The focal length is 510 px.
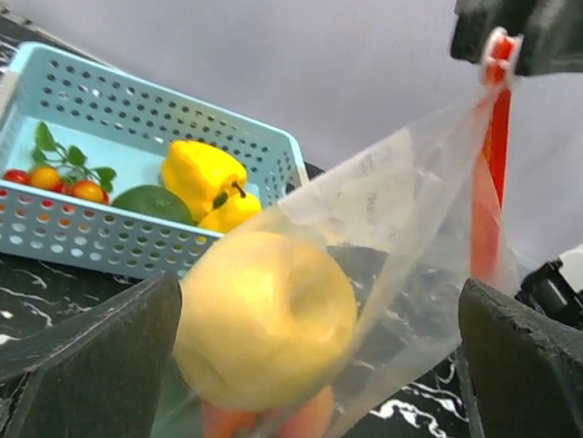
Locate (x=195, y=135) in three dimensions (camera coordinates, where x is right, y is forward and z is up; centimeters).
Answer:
(-10.9, 59.0, 9.6)

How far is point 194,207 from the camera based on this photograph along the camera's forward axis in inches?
20.22

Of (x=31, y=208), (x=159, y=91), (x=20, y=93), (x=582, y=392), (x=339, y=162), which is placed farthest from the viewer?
(x=339, y=162)

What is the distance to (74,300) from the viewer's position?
416 millimetres

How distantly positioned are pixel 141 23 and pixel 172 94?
0.778ft

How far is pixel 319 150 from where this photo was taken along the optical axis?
799 millimetres

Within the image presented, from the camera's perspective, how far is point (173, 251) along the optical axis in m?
0.430

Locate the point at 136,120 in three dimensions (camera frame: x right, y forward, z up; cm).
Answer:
(-16.9, 56.6, 10.8)

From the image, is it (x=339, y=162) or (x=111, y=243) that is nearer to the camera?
(x=111, y=243)

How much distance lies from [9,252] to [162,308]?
0.333 metres

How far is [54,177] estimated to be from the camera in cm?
44.5

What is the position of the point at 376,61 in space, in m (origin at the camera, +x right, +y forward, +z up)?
(0.121, 0.713, 0.223)

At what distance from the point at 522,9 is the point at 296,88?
617 mm

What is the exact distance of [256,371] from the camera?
0.603ft

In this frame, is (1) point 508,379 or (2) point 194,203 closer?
(1) point 508,379

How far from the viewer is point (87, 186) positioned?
17.88 inches

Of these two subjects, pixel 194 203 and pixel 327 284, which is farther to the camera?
pixel 194 203

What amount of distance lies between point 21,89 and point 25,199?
158 mm

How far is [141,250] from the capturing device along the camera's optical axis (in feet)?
1.393

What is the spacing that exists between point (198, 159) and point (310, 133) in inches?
11.86

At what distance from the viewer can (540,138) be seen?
756mm

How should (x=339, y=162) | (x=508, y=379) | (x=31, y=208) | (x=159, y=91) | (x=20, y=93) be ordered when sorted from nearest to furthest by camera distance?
(x=508, y=379)
(x=31, y=208)
(x=20, y=93)
(x=159, y=91)
(x=339, y=162)

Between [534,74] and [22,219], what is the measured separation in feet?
1.219
